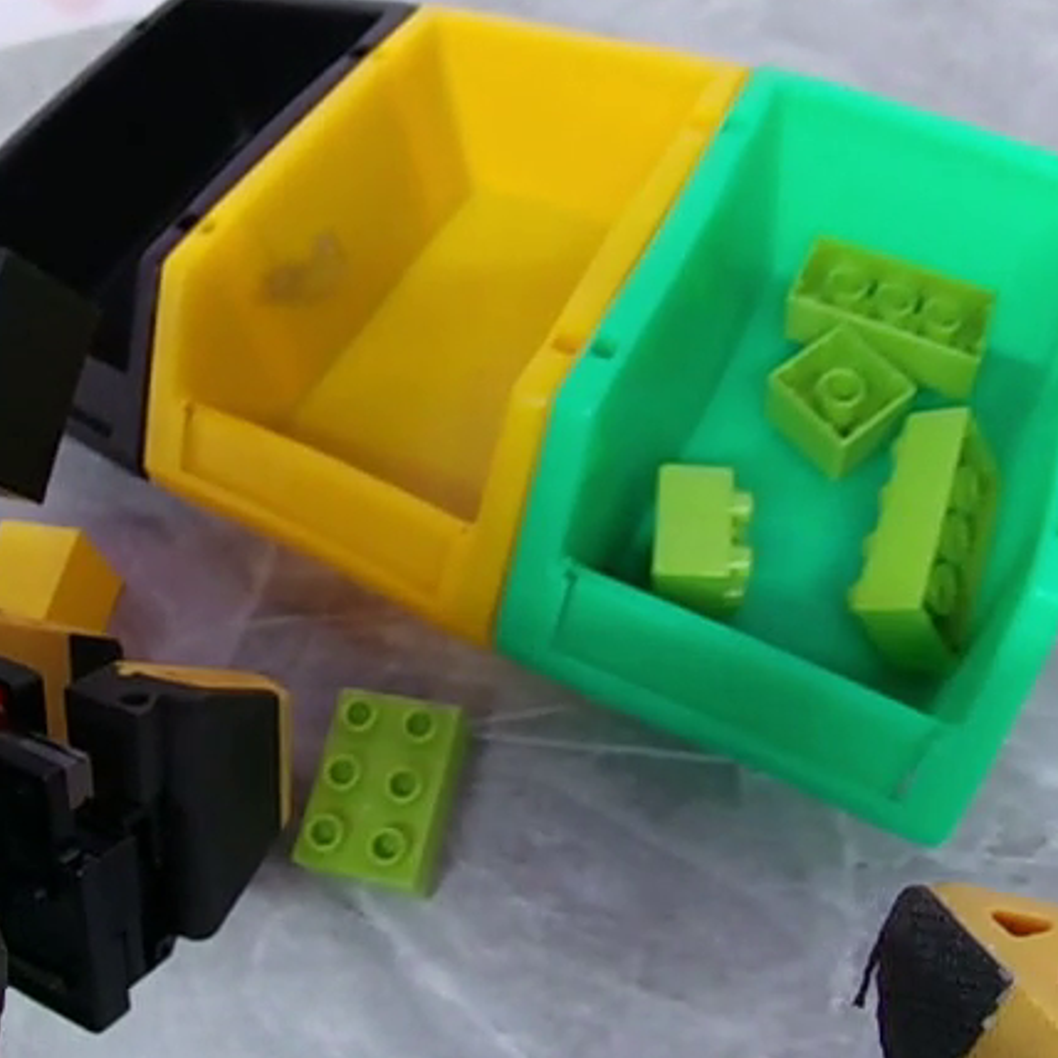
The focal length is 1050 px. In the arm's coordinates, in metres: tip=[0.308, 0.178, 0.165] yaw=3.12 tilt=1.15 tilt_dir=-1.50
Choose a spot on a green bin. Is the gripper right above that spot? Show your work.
Green bin: pixel (762, 705)
Going straight down, the gripper lands at: (577, 1055)
Offset right in the image ≈ 0.047 m
Offset up in the image ≈ 0.071 m
Image right, in the arm's axes = (cos(yaw), sin(yaw)) = (cos(3.12), sin(3.12)) = (-1.000, 0.022)
Image up, in the arm's axes = (-sin(yaw), cos(yaw)) = (-0.022, -1.000)
Move = offset right × image right + offset up × image up = 0.047 × (-1.000, 0.022) + 0.071 × (-0.022, -1.000) = (-0.049, -0.070) m
Goal = tip + move = (0.308, 0.178) + (-0.049, -0.070) = (0.259, 0.108) m
Length of the move = √((-0.049)² + (-0.070)²) = 0.085 m
Lined up (within 0.02 m)? 0.085 ≥ 0.02, so no
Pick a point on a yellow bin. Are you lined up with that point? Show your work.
Yellow bin: pixel (332, 485)
Going straight down, the gripper lands at: (577, 1055)
Offset right in the image ≈ -0.051 m
Offset up in the image ≈ 0.141 m
Image right, in the arm's axes = (cos(yaw), sin(yaw)) = (cos(3.12), sin(3.12)) = (-1.000, 0.022)
Image up, in the arm's axes = (-sin(yaw), cos(yaw)) = (-0.022, -1.000)
Move = offset right × image right + offset up × image up = -0.051 × (-1.000, 0.022) + 0.141 × (-0.022, -1.000) = (0.048, -0.142) m
Goal = tip + move = (0.308, 0.178) + (0.048, -0.142) = (0.356, 0.036) m
Length of the move = √(0.048² + (-0.142)²) = 0.150 m
Lined up (within 0.02 m)? 0.150 ≥ 0.02, so no
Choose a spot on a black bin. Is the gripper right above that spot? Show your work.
Black bin: pixel (132, 154)
Going straight down, the gripper lands at: (577, 1055)
Offset right in the image ≈ -0.149 m
Offset up in the image ≈ 0.320 m
Image right, in the arm's axes = (cos(yaw), sin(yaw)) = (cos(3.12), sin(3.12)) = (-1.000, 0.022)
Image up, in the arm's axes = (-sin(yaw), cos(yaw)) = (-0.022, -1.000)
Move = offset right × image right + offset up × image up = -0.149 × (-1.000, 0.022) + 0.320 × (-0.022, -1.000) = (0.142, -0.323) m
Goal = tip + move = (0.308, 0.178) + (0.142, -0.323) = (0.450, -0.145) m
Length of the move = √(0.142² + (-0.323)²) = 0.353 m
Lined up (within 0.02 m)? 0.353 ≥ 0.02, so no
